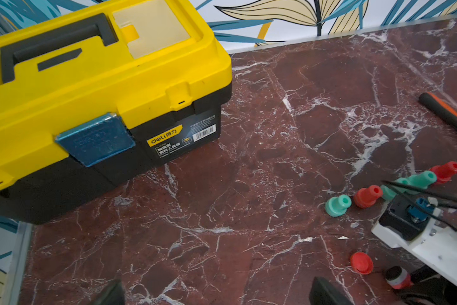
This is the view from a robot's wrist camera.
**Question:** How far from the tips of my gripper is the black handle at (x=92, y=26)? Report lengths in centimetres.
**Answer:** 31.2 cm

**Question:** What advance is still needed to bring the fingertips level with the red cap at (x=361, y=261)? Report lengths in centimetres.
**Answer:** 14.7 cm

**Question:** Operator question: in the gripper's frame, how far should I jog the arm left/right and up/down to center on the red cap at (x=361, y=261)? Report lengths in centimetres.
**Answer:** Right by 20.0 cm, then down by 15.8 cm

